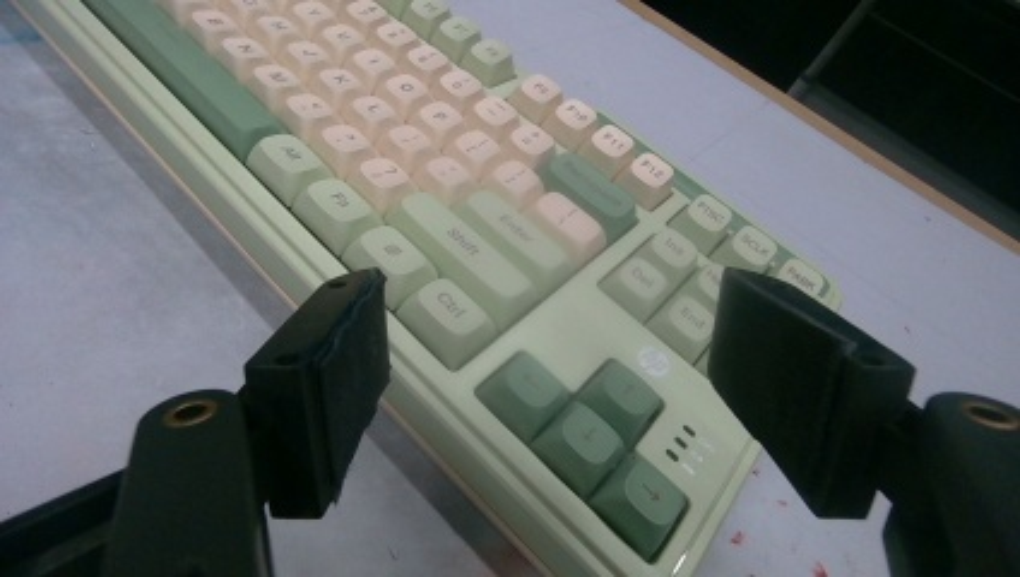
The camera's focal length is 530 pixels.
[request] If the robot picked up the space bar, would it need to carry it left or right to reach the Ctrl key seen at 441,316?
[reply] right
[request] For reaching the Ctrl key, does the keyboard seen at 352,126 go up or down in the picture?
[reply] down
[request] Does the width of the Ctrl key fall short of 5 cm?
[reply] yes
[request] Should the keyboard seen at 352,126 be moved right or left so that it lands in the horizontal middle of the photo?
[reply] right
